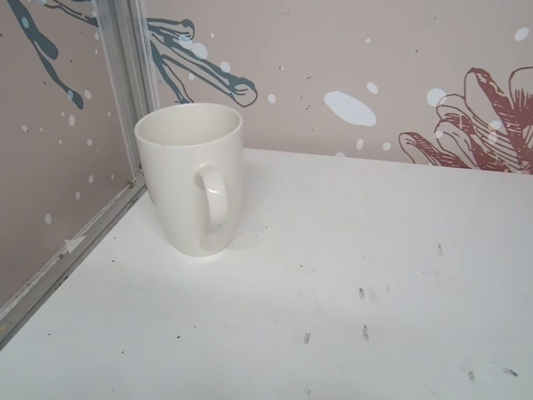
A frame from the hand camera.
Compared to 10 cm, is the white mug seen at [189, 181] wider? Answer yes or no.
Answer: No
